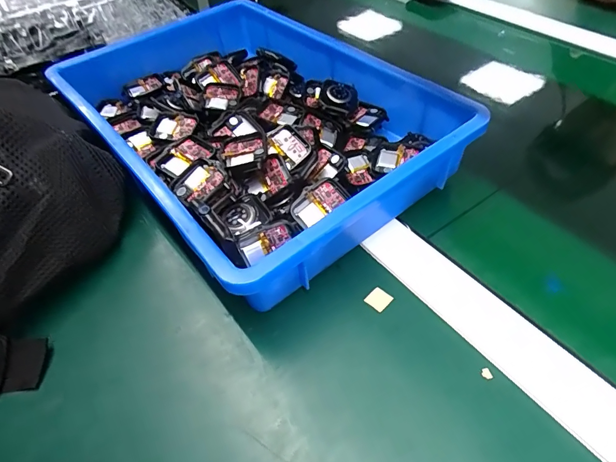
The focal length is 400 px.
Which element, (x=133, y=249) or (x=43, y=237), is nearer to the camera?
(x=43, y=237)

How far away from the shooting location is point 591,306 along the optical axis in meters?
0.265

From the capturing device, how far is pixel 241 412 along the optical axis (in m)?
0.242

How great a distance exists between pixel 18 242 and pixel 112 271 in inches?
2.47

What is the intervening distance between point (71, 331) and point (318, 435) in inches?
7.51

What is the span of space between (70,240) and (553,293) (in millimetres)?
357

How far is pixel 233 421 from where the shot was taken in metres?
0.238

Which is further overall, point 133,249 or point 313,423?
point 133,249

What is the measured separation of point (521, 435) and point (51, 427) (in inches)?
11.15

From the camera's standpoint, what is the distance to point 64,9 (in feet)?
1.392

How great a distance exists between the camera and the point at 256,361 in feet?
0.866

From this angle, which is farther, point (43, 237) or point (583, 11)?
point (583, 11)

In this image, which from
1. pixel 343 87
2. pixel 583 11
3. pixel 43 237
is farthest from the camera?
pixel 583 11

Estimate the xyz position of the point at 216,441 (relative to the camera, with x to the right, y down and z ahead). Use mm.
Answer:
(-53, 124, 233)

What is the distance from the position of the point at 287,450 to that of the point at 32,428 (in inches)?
6.35

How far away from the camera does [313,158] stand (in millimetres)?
330

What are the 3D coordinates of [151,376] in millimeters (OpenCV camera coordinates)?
(-105, 97, 268)

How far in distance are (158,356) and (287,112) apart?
253mm

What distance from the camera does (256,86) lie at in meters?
0.447

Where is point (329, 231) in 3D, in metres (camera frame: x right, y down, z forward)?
(0.014, 0.000, 0.254)

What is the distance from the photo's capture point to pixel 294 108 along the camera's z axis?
0.403m

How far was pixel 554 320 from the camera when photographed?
26.7cm

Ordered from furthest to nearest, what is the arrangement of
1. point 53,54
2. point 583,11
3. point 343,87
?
point 583,11 > point 53,54 > point 343,87
